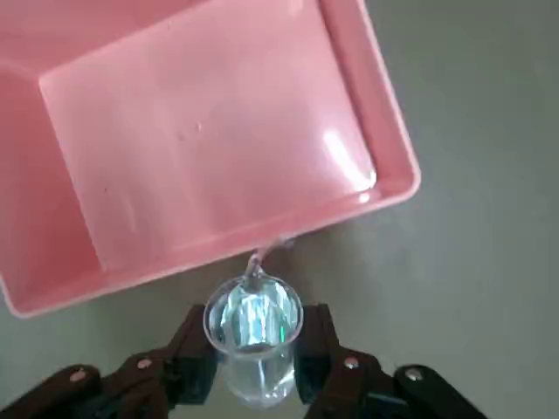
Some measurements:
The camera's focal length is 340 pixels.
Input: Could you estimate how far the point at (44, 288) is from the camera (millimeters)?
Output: 289
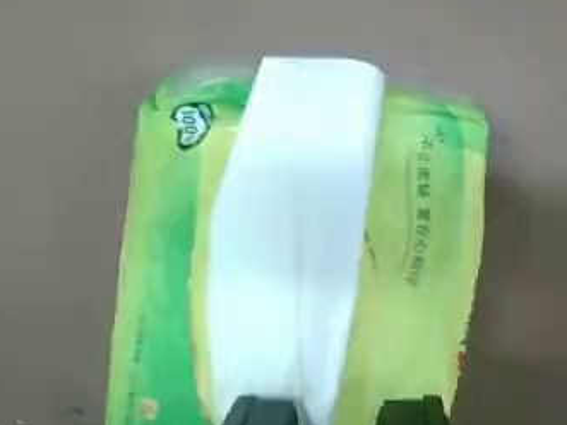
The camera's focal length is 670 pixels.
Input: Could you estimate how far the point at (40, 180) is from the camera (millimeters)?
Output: 266
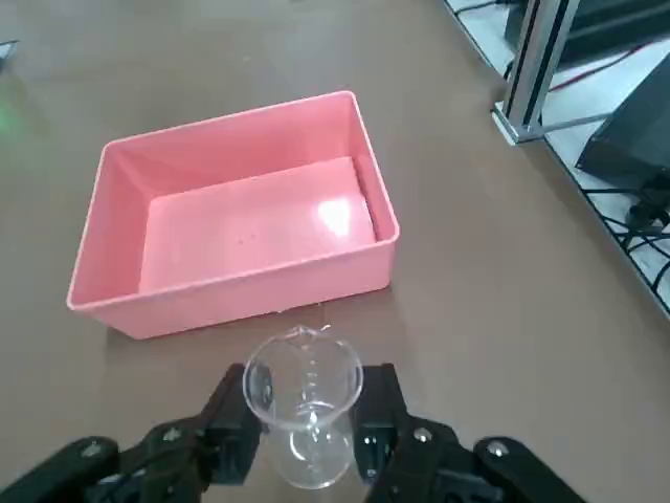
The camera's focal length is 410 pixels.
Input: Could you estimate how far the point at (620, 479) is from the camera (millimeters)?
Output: 337
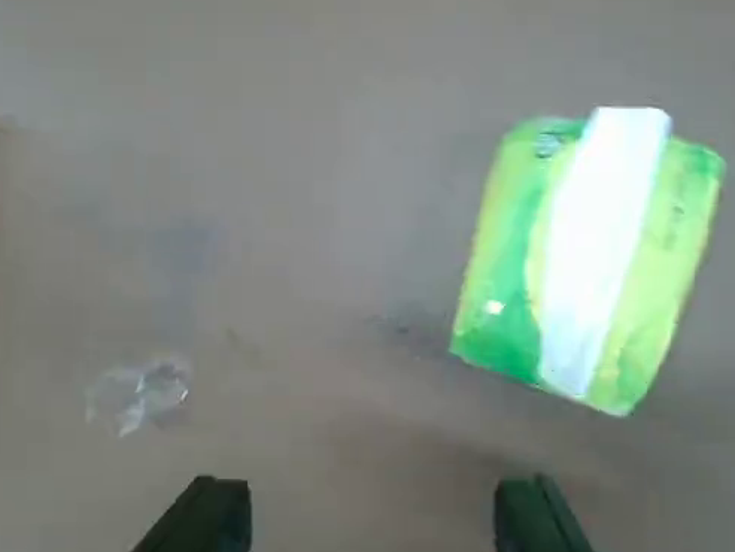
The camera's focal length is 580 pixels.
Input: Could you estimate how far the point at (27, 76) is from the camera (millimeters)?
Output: 427
